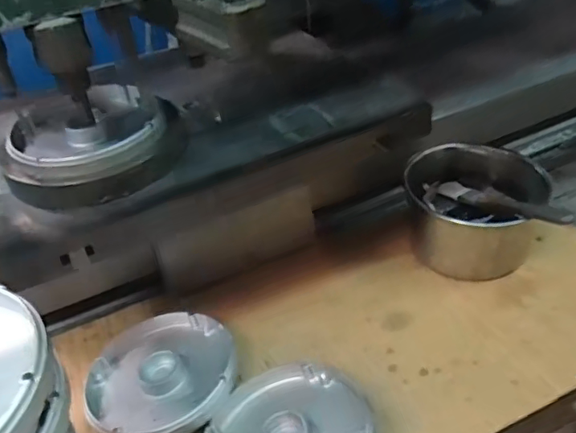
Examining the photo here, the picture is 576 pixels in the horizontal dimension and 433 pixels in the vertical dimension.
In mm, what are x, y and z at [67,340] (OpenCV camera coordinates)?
(-231, 130, 566)

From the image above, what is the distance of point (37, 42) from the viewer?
0.282 m

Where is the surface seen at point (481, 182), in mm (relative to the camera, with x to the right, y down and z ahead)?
(223, -39, 631)

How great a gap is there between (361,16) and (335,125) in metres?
0.825

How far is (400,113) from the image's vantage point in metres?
0.541

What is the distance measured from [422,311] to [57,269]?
1.163 ft

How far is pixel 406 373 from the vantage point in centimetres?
50.4

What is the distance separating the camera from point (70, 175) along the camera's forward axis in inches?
18.33

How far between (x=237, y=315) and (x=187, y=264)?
78mm

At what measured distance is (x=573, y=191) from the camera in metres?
0.742

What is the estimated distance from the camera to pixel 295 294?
61.5 cm

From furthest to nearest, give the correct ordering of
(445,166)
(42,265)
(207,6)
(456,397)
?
(445,166) → (456,397) → (42,265) → (207,6)

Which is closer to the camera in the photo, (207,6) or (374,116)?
(207,6)

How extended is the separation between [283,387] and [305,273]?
0.188 m

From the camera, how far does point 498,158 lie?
0.611 m

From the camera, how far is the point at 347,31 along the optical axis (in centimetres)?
128.4

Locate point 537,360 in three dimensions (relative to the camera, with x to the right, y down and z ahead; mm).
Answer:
(234, 135, 513)

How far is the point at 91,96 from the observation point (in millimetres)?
537

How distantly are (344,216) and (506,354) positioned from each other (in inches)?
9.45

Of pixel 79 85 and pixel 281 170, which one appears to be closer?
pixel 79 85

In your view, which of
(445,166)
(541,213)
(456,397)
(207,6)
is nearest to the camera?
(207,6)

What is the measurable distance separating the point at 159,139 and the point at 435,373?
33.5cm

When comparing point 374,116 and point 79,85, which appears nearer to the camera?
point 79,85
